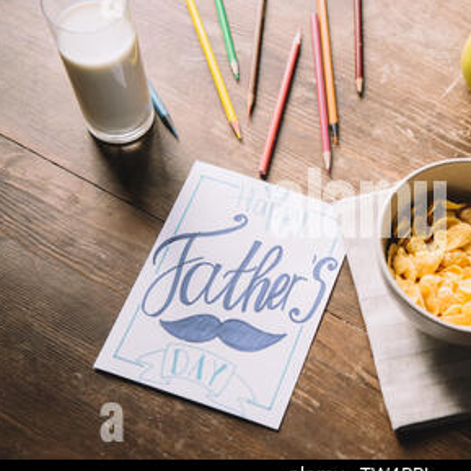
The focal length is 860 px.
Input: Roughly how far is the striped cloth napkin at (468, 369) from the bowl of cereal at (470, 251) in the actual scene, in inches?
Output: 3.7 in
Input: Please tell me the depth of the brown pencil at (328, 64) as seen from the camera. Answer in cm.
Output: 79.5 cm
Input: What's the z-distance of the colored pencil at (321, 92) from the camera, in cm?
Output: 78.4 cm
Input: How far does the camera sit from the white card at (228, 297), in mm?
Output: 710 mm
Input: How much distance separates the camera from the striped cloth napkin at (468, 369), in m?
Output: 0.684 m
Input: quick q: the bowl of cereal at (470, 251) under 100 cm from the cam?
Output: Yes
